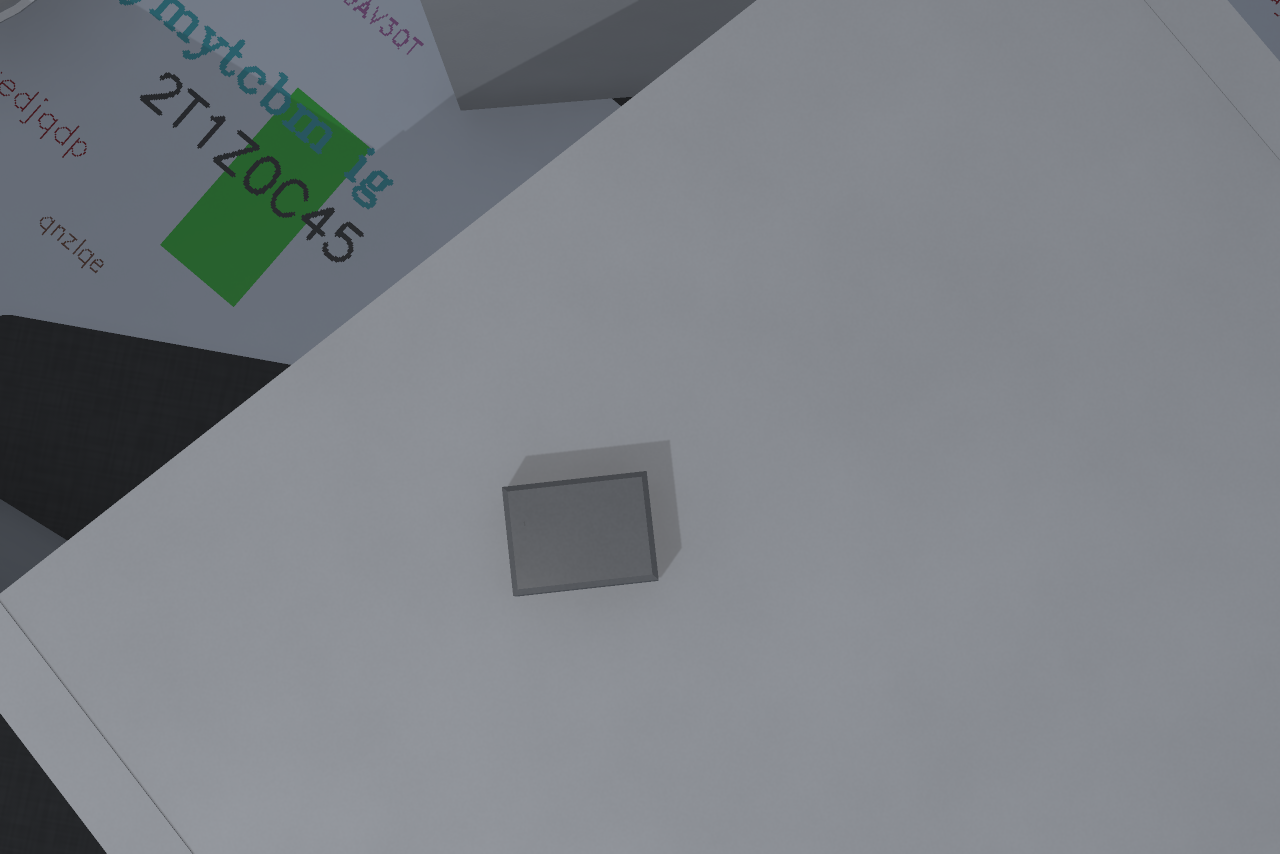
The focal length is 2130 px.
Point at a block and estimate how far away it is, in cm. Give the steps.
Location: (580, 533)
Opposite edges: (508, 541), (652, 525)
Size in pixels = √((652 − 508)² + (541 − 525)²) = 145 px
True size ≈ 3.3 cm
Depth = focal length × true size ÷ size in pixels = 2130 × 3.3 ÷ 145 = 48.5 cm
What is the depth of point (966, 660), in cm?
49.9
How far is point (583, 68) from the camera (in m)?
0.734
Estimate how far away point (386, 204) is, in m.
0.777
